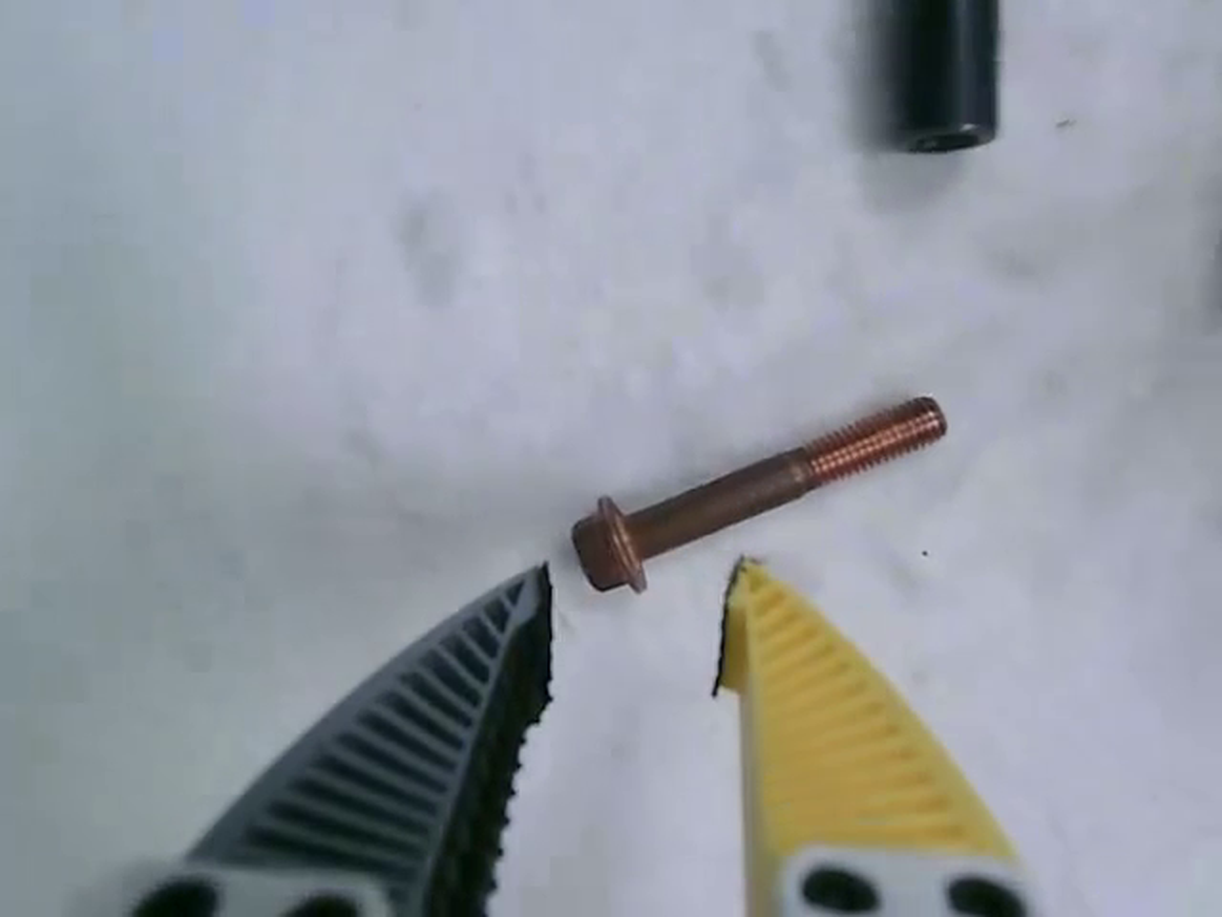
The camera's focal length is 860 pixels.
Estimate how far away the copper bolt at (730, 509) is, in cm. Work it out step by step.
Real span ≈ 6.9 cm
Edge pixels: (579, 558), (917, 449)
Span in the image = √((917 - 579)² + (558 - 449)²) = 355 px
Depth = focal length · real span / span in the image = 860 · 6.9 / 355 = 16.7 cm
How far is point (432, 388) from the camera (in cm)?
17.9
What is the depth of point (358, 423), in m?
0.183
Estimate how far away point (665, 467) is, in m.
0.175
